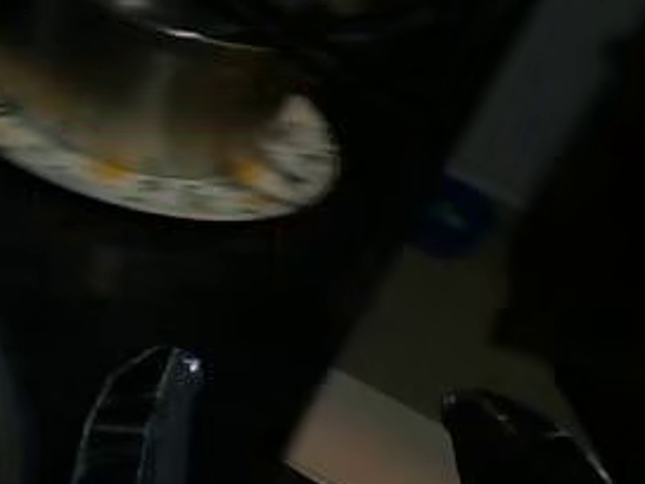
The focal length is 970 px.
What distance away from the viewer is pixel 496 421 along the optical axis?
9.5cm

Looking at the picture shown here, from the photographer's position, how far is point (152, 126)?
0.39m

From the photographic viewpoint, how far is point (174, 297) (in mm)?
339

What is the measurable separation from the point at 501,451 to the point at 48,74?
328mm

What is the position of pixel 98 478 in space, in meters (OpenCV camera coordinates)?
(-0.018, 0.019, 0.074)

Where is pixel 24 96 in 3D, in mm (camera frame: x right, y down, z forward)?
(-122, -60, 390)

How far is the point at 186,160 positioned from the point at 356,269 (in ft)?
0.28

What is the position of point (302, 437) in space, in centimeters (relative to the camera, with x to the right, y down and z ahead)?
(-0.7, 6.2, 30.5)

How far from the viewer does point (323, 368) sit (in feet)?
1.11

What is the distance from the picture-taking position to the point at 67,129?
38.8cm

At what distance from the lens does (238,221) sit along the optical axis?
39.3cm

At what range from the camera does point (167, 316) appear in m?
0.33

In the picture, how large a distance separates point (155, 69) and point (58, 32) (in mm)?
41

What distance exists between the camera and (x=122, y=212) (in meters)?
0.37

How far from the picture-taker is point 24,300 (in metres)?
0.31
